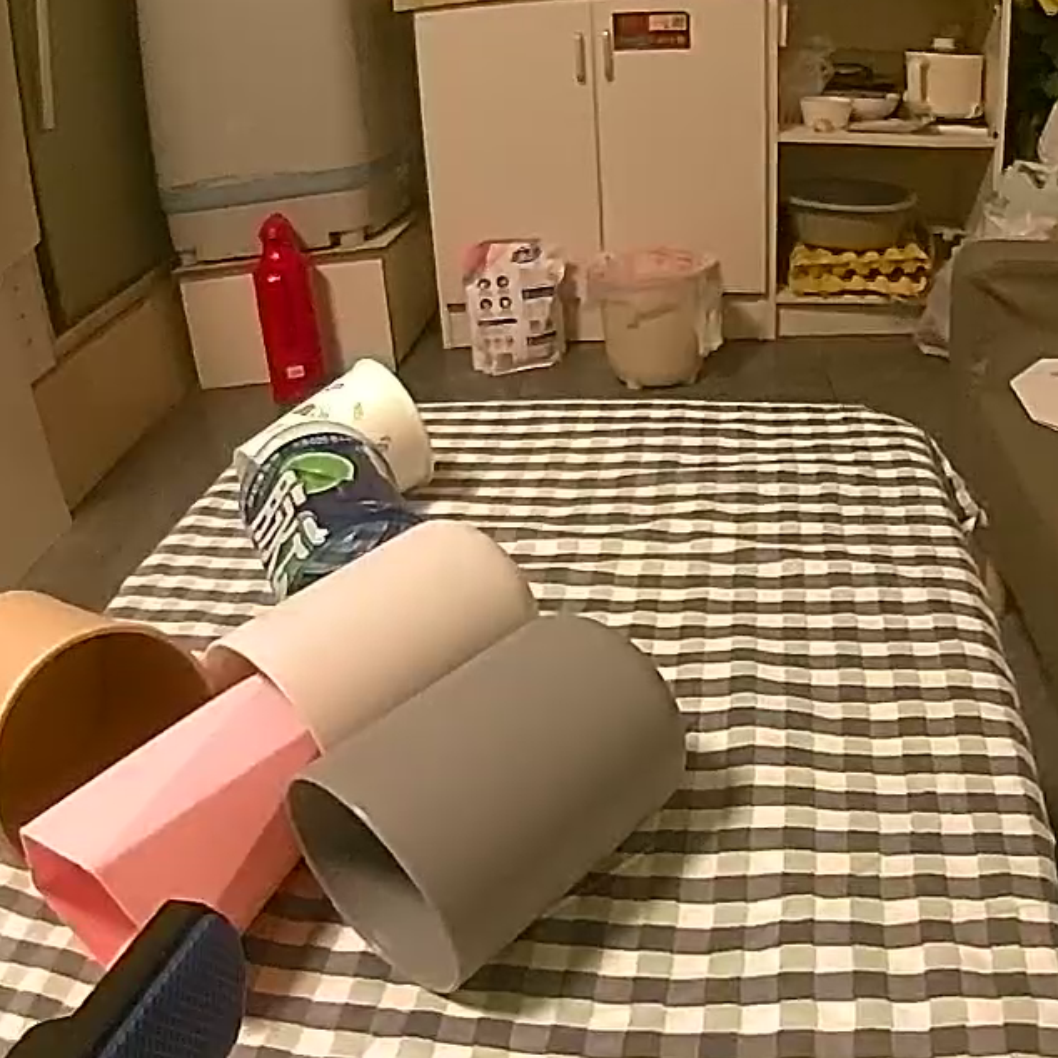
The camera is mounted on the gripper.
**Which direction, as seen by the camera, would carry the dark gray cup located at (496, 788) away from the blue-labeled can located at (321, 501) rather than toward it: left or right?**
Right.

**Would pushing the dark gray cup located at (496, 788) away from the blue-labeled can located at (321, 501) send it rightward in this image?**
Yes.

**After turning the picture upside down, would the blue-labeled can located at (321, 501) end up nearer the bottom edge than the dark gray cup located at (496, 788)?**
Yes.

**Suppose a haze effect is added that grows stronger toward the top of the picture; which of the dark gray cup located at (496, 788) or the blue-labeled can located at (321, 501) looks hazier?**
The blue-labeled can.

